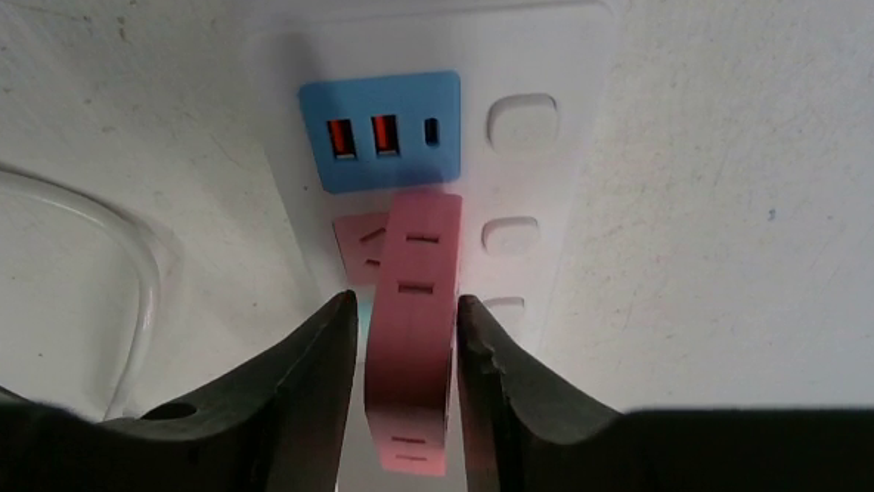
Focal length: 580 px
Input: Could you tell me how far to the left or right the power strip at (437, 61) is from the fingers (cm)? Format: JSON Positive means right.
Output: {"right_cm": 0.8}
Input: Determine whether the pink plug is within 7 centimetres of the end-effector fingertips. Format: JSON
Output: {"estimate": true}
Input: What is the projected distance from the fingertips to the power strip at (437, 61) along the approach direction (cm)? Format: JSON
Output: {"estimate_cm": 2.0}
